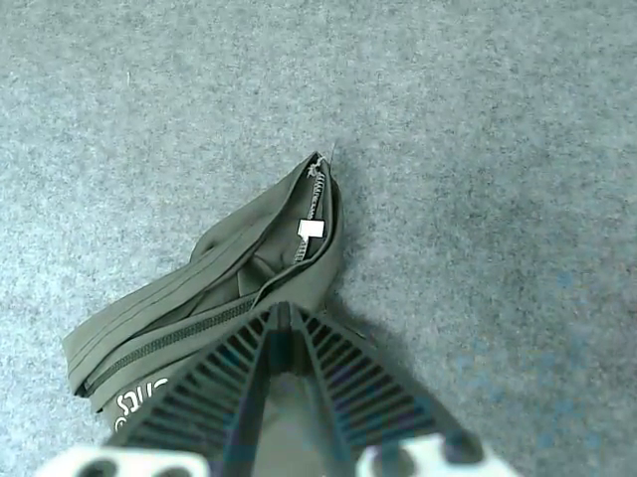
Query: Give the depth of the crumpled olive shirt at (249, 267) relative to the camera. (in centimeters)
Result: The crumpled olive shirt at (249, 267) lies at roughly 30.6 cm from the camera.
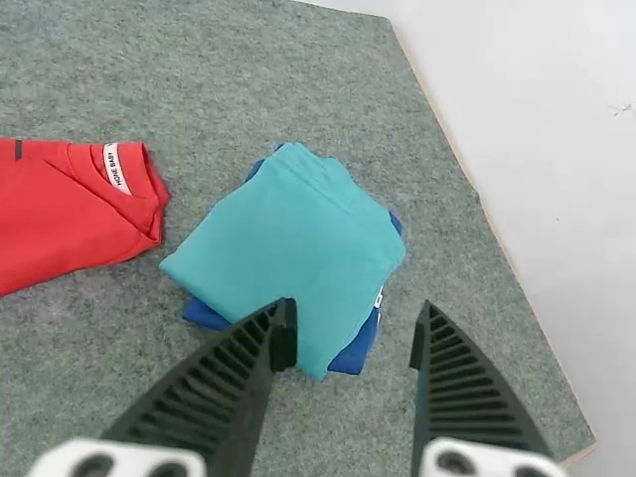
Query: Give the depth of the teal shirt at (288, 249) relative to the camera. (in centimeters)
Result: The teal shirt at (288, 249) lies at roughly 33.9 cm from the camera.
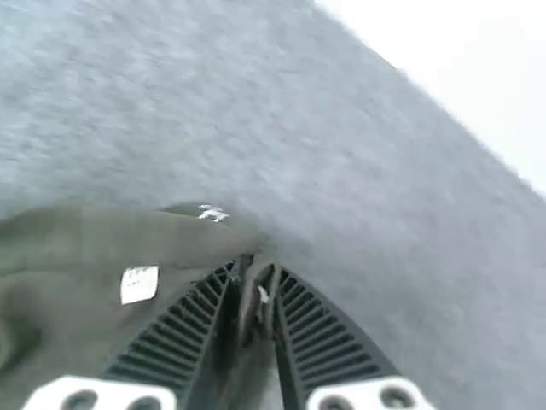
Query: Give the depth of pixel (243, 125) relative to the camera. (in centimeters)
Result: Pixel (243, 125) lies at roughly 27.6 cm from the camera.
